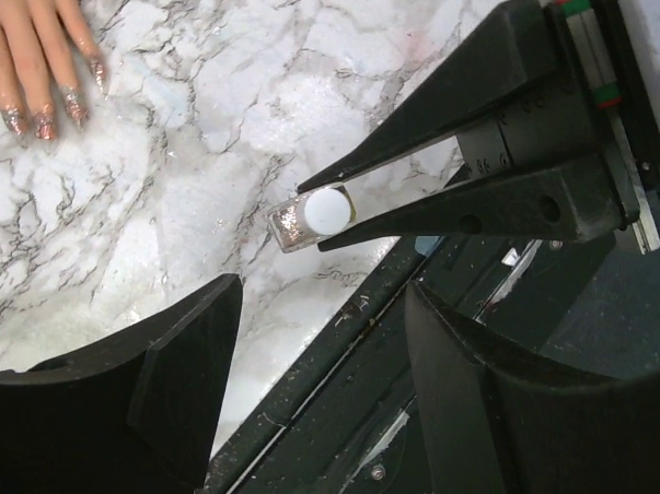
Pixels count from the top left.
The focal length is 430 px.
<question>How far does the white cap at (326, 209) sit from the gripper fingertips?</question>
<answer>It measures 1.2 inches.</answer>
